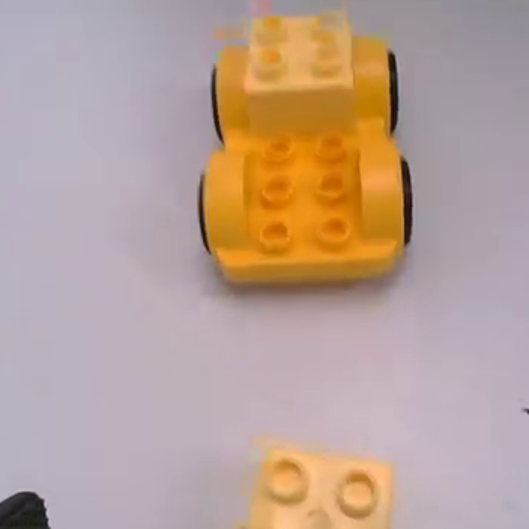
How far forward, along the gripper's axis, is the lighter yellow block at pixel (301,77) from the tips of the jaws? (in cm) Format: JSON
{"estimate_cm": 11.2}

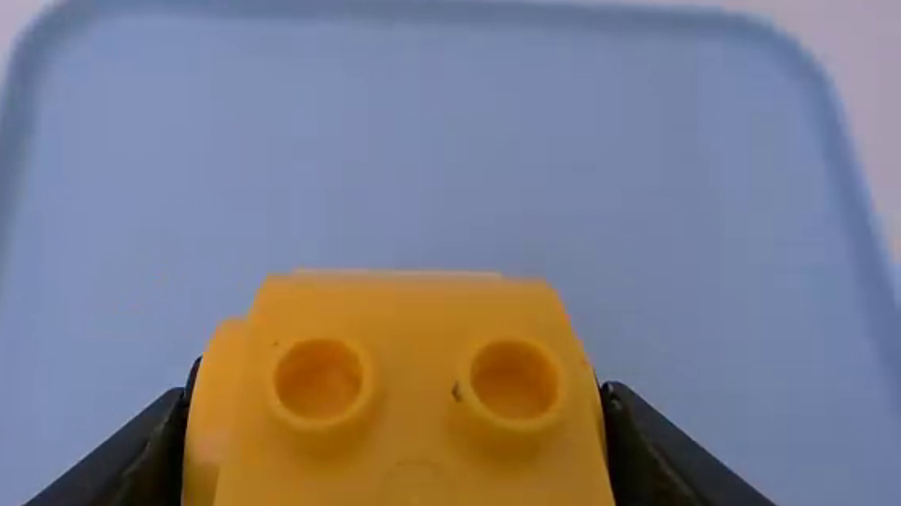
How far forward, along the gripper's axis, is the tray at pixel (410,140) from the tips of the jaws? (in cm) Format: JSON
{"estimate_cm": 11.9}

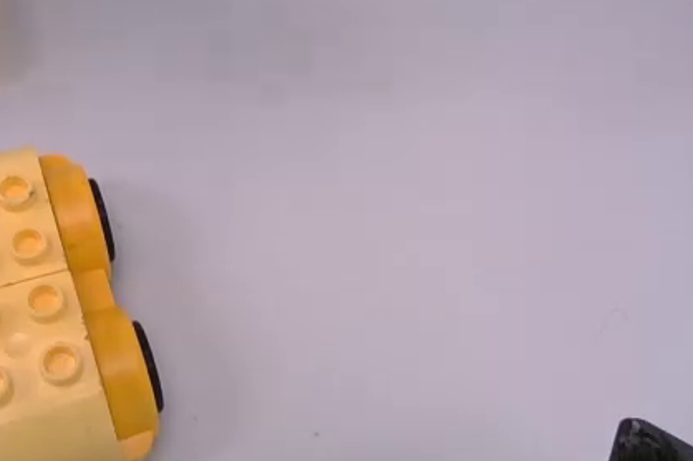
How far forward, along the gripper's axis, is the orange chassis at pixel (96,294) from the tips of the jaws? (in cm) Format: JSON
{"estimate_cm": 8.1}

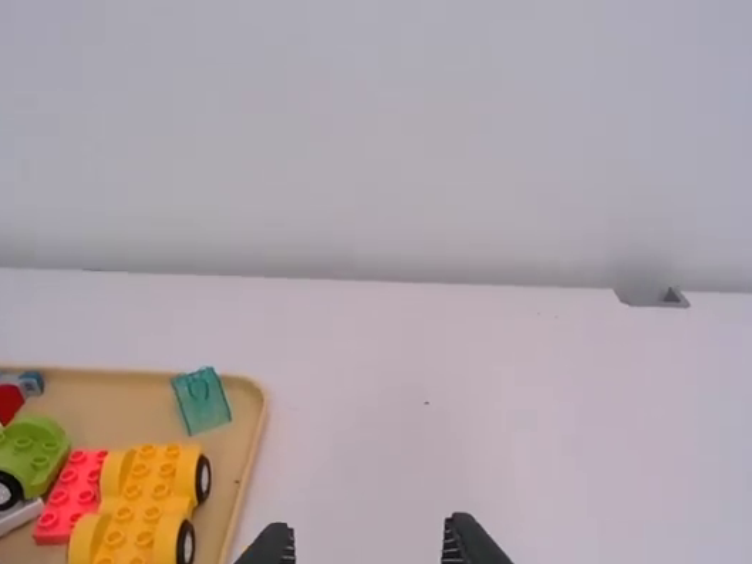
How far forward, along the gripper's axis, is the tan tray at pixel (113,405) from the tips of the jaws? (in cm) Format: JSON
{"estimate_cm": 27.9}

